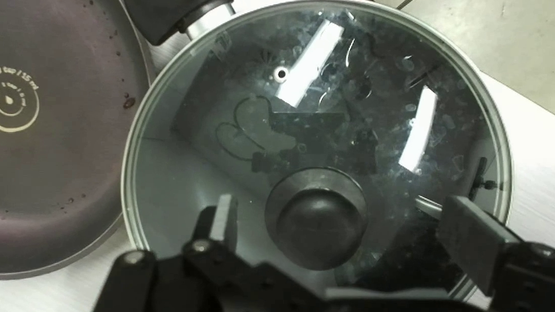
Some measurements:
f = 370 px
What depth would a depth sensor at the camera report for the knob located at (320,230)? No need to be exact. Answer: 196 mm.
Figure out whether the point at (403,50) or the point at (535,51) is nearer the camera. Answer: The point at (403,50).
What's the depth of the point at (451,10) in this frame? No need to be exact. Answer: 1168 mm.
